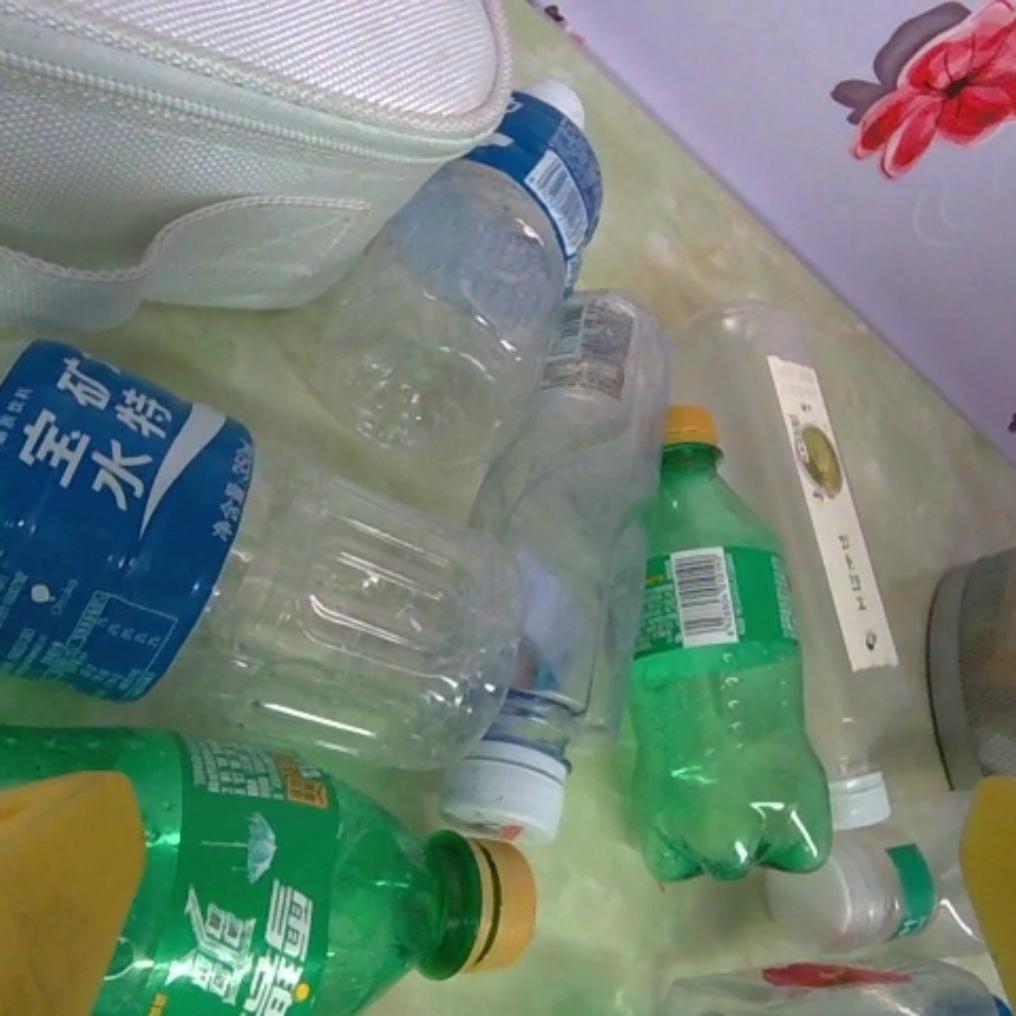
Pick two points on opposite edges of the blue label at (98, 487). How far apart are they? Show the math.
Physical span ≈ 5.9 cm
Edge pixels: (16, 674), (146, 382)
Span in the image = √((146 - 16)² + (674 - 382)²) = 320 px
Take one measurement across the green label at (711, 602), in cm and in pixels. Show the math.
Physical span ≈ 3.0 cm
Edge pixels: (705, 550), (716, 644)
Span in the image = √((716 - 705)² + (644 - 550)²) = 95 px
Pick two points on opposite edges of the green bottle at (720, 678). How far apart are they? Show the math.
Physical span ≈ 16.0 cm
Edge pixels: (697, 407), (737, 877)
Span in the image = √((737 - 697)² + (877 - 407)²) = 472 px
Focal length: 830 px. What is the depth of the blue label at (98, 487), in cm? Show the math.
Distance from the camera = focal length × physical span / span in the image = 830 × 5.9 / 320 = 15.3 cm
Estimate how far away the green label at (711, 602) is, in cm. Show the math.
Distance from the camera = focal length × physical span / span in the image = 830 × 3.0 / 95 = 26.2 cm
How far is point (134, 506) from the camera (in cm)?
14.8
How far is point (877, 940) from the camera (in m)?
0.291
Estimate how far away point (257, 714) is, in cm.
17.4
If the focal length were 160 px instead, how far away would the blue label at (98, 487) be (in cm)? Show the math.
Distance from the camera = focal length × physical span / span in the image = 160 × 5.9 / 320 = 3.0 cm
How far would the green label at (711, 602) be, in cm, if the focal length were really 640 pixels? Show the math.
Distance from the camera = focal length × physical span / span in the image = 640 × 3.0 / 95 = 20.2 cm
